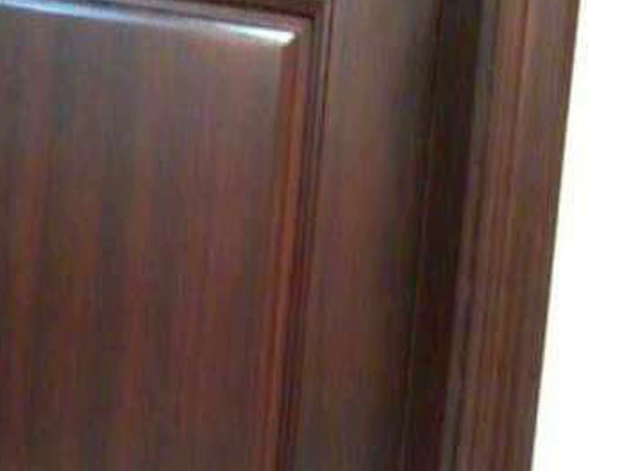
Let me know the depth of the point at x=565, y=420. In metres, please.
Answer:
0.561 metres
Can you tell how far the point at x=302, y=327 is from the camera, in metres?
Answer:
0.620 metres
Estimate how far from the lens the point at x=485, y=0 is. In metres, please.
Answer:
0.573 metres
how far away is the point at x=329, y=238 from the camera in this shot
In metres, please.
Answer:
0.627 metres
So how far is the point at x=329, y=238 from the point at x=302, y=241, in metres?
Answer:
0.028 metres
